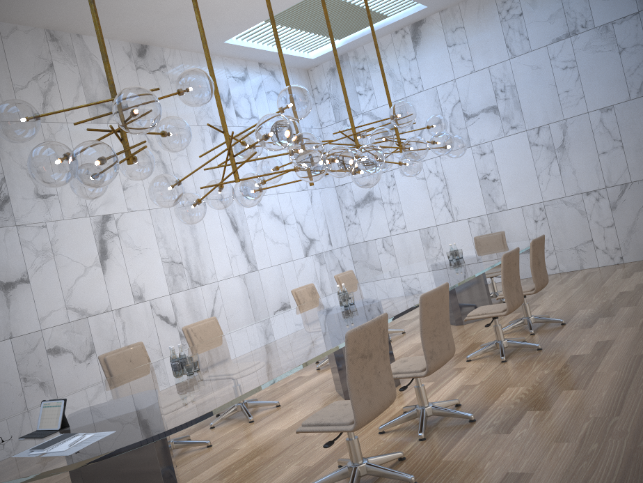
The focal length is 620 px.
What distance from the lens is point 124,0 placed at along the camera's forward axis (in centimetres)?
769

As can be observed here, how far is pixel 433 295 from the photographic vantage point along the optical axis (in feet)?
14.5

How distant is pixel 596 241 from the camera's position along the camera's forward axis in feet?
33.7

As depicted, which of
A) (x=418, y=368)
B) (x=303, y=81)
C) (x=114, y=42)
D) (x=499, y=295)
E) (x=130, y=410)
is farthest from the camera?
(x=303, y=81)

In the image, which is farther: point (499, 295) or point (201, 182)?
point (201, 182)

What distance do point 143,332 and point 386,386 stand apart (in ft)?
17.4

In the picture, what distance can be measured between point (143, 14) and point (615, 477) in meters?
7.65

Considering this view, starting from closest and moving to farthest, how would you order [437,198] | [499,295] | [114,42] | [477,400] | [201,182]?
[477,400] < [499,295] < [114,42] < [201,182] < [437,198]

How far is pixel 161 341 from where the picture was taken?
8.50 m

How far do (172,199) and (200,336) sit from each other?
1.78 m

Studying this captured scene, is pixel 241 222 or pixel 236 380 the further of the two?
pixel 241 222

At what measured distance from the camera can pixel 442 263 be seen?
8.24 meters

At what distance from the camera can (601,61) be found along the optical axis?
985 centimetres

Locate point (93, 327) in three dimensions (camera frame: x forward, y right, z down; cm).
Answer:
(768, -286, 107)

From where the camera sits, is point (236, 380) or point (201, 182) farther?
point (201, 182)

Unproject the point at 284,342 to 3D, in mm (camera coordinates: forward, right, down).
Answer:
(4645, -276, 761)

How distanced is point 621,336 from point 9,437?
5.11 m

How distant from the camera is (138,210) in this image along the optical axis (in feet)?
28.3

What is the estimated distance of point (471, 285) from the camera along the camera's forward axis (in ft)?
26.7

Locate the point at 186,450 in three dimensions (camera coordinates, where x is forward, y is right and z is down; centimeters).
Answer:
(539, -119, 183)

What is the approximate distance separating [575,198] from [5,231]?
336 inches

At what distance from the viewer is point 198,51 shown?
10.2m

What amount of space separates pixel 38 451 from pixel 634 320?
560 centimetres
